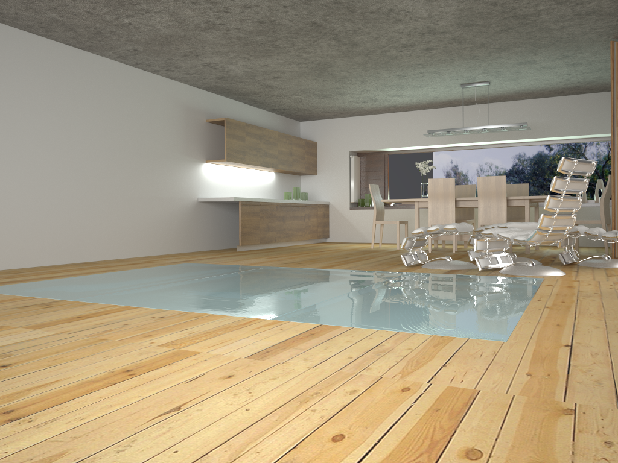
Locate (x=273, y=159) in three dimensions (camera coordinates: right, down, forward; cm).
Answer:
(-61, -97, 923)

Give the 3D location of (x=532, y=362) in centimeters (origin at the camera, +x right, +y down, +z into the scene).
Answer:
(77, 51, 184)

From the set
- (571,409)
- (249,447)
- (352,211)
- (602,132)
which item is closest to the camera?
(249,447)

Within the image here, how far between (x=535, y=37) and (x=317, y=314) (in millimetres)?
4634

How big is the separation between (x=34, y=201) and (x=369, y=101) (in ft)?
18.0

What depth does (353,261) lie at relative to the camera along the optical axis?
605 centimetres

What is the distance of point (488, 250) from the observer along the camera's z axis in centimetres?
490

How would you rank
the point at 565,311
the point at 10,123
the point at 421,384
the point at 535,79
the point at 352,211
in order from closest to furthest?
the point at 421,384 < the point at 565,311 < the point at 10,123 < the point at 535,79 < the point at 352,211

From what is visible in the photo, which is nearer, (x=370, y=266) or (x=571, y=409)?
(x=571, y=409)

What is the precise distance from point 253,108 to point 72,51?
12.3 feet

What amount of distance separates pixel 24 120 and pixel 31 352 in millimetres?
4234

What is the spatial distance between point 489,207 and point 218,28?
13.3 ft

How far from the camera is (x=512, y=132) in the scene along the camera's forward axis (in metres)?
9.08

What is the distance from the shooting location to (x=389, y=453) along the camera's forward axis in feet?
3.75

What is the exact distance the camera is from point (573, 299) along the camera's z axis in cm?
319

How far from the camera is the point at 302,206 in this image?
378 inches

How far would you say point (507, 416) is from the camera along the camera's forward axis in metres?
1.35

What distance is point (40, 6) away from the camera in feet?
16.1

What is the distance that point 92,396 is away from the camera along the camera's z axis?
153 cm

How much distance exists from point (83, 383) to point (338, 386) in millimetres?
780

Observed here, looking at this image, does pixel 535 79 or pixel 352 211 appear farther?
pixel 352 211

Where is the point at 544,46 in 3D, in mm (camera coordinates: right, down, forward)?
(2707, -1945, 6160)

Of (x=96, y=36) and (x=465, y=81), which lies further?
(x=465, y=81)
